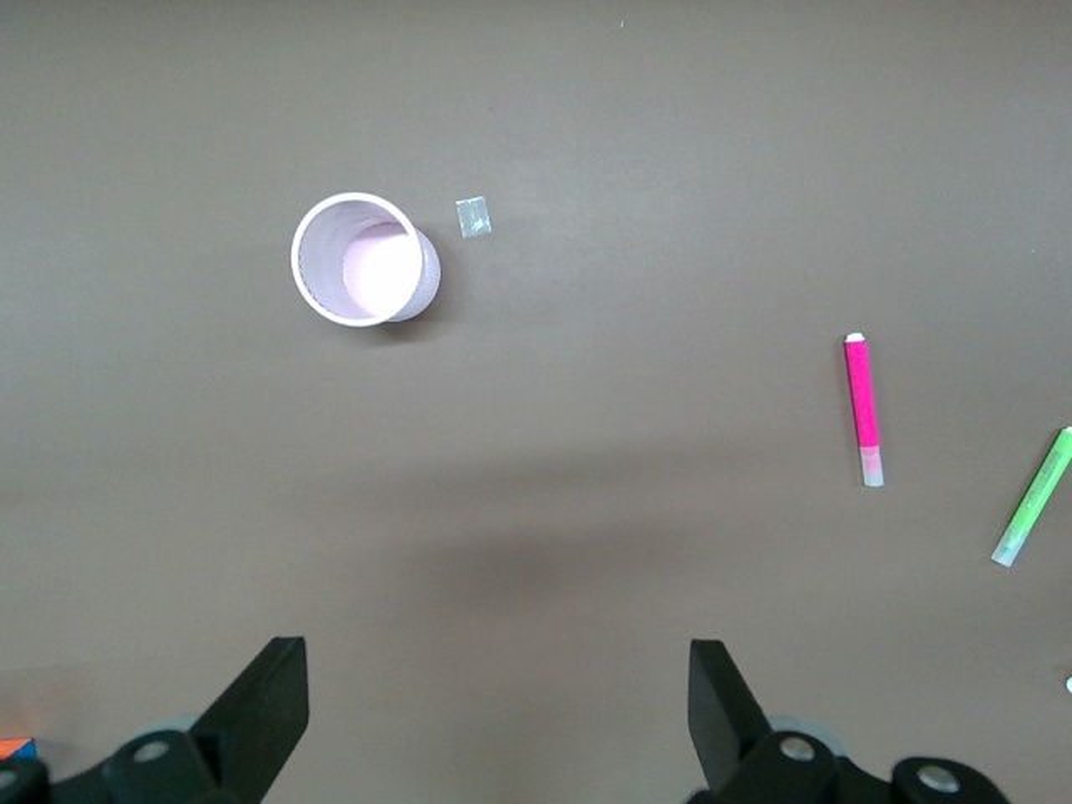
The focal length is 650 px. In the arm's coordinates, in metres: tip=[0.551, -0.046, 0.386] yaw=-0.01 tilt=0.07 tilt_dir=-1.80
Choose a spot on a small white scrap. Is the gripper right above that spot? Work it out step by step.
Small white scrap: at (474, 221)
Where the gripper would land: (536, 411)
Gap right in the picture: about -0.048 m
Gap up in the picture: about 0.158 m
Picture right, in the arm's axes = (cos(yaw), sin(yaw)) = (cos(-0.01), sin(-0.01)) = (1.000, -0.010)
Picture up, in the arm's axes = (-sin(yaw), cos(yaw)) = (0.010, 1.000)
Move = gap right * picture right + gap up * picture up = -0.048 * (1.000, -0.010) + 0.158 * (0.010, 1.000) = (-0.046, 0.158) m
Target = tip + move = (0.551, -0.046) + (-0.046, 0.158) = (0.505, 0.112) m
Length of the move = sqrt((-0.046)^2 + 0.158^2) = 0.165 m
Lined up (within 0.02 m)? 0.165 >= 0.02, so no
